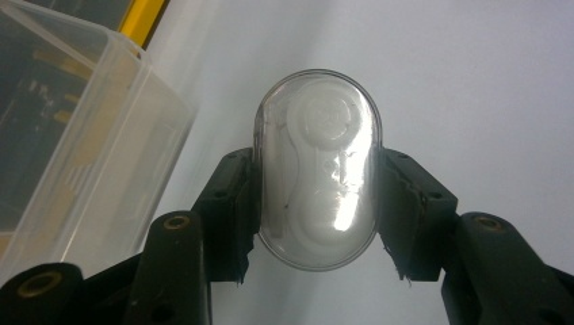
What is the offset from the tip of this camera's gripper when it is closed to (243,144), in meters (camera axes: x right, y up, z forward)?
(-0.041, 0.021, 0.097)

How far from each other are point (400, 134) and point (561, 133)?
3.85 inches

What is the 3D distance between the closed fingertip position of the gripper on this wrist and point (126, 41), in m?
0.092

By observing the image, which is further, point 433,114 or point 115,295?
point 433,114

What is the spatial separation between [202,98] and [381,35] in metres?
0.139

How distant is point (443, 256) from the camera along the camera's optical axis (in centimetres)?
7.0

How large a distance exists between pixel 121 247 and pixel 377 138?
0.162 m

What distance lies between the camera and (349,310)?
0.181 metres

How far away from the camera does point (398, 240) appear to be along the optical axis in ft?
0.256

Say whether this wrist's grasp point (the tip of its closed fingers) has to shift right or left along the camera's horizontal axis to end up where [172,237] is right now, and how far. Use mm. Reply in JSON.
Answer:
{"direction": "left", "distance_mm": 34}

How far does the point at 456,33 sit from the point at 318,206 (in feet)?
0.639

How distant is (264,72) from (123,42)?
11.4cm

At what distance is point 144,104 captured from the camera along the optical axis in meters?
0.151

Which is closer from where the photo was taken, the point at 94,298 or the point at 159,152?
the point at 94,298

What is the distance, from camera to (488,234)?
61mm

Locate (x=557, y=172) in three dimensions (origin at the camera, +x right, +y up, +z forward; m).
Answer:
(0.167, -0.006, 0.180)

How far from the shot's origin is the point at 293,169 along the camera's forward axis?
0.081m

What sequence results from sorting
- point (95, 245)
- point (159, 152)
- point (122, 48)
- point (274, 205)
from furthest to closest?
point (159, 152), point (95, 245), point (122, 48), point (274, 205)

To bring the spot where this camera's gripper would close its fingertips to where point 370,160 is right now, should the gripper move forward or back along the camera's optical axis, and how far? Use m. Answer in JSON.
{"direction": "back", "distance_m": 0.028}

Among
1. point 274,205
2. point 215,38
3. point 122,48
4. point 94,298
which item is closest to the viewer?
point 94,298

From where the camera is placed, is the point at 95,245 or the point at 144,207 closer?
the point at 95,245

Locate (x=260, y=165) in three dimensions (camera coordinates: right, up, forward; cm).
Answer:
(-0.8, -0.1, 8.5)

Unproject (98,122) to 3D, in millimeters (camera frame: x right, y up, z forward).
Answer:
(-75, 16, 115)

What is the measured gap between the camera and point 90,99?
0.360ft

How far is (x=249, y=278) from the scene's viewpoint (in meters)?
0.192

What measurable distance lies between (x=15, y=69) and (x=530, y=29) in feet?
1.199

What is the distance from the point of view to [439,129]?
19.4cm
